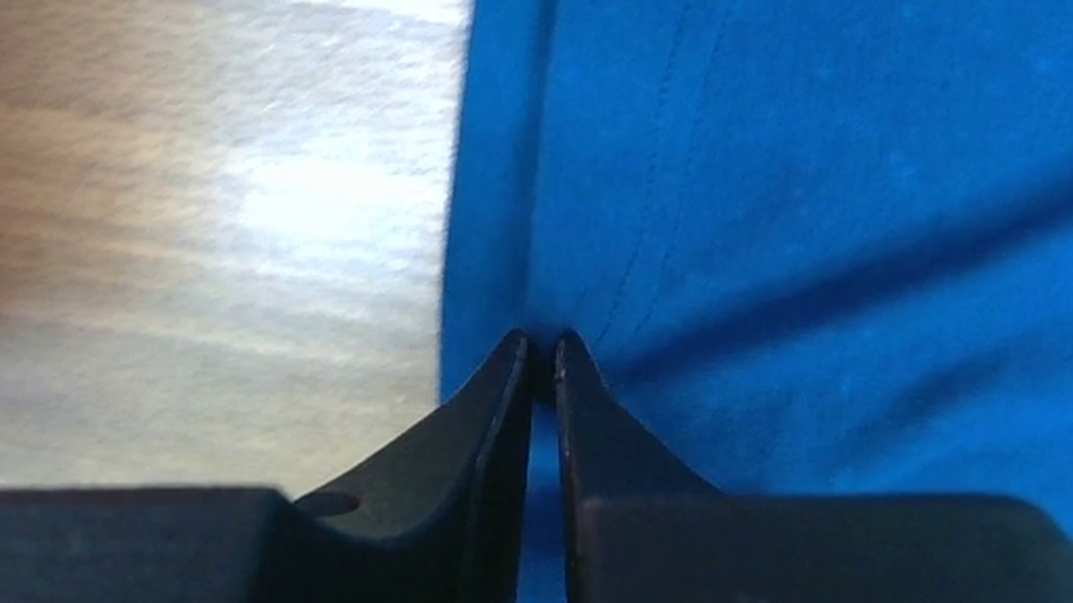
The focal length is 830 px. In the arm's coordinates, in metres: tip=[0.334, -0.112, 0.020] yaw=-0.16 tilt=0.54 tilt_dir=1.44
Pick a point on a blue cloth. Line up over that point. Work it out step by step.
Blue cloth: at (851, 112)
Spot straight below the gripper: (540, 343)
Error right in the image ≈ 0.053 m
Error up in the image ≈ 0.044 m
Image right, in the arm's axes = (cos(yaw), sin(yaw)) = (cos(-0.16), sin(-0.16)) = (0.987, -0.159)
Image up, in the arm's axes = (-sin(yaw), cos(yaw)) = (0.159, 0.987)
Move = error right · image right + error up · image up = 0.053 · (0.987, -0.159) + 0.044 · (0.159, 0.987) = (0.059, 0.035) m
Target = tip + move = (0.334, -0.112) + (0.059, 0.035) = (0.393, -0.077) m
Distance to move = √(0.059² + 0.035²) = 0.069 m
Lined up before moving (within 0.02 m)? 0.069 ≥ 0.02, so no
